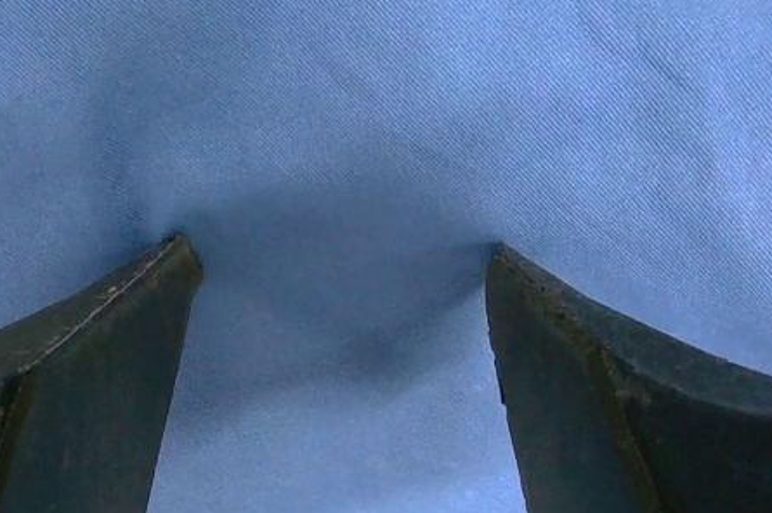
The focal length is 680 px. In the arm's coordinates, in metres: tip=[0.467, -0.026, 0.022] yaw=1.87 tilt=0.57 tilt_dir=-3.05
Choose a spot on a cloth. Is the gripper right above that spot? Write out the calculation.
Cloth: at (356, 19)
Spot straight below the gripper: (332, 258)
Error right in the picture ≈ 0.004 m
Error up in the picture ≈ 0.052 m
Picture right, in the arm's axes = (cos(yaw), sin(yaw)) = (cos(1.87), sin(1.87)) = (-0.295, 0.956)
Picture up, in the arm's axes = (-sin(yaw), cos(yaw)) = (-0.956, -0.295)
Move = error right * picture right + error up * picture up = 0.004 * (-0.295, 0.956) + 0.052 * (-0.956, -0.295) = (-0.051, -0.012) m
Target = tip + move = (0.467, -0.026) + (-0.051, -0.012) = (0.416, -0.038) m
Distance to move = sqrt((-0.051)^2 + (-0.012)^2) = 0.052 m
Lined up (within 0.02 m)? 0.052 >= 0.02, so no
